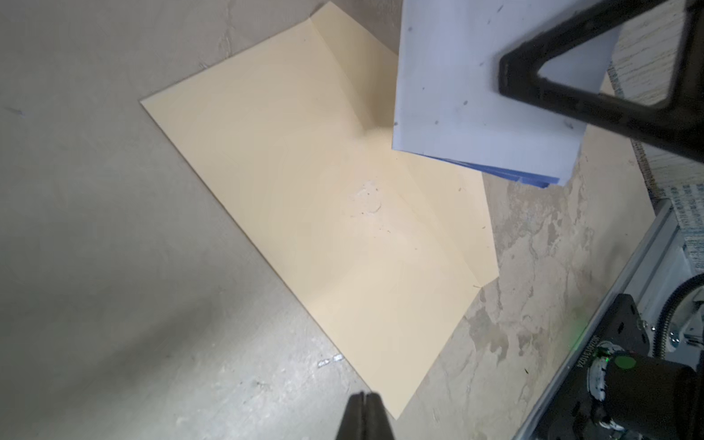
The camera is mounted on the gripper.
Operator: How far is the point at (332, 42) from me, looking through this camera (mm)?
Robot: 197
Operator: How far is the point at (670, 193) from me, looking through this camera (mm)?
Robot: 416
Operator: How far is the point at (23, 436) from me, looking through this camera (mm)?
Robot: 124
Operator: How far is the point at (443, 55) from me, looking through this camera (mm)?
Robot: 132
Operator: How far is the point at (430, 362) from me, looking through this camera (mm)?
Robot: 208
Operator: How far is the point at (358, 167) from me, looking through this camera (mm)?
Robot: 197
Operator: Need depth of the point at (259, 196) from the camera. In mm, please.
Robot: 168
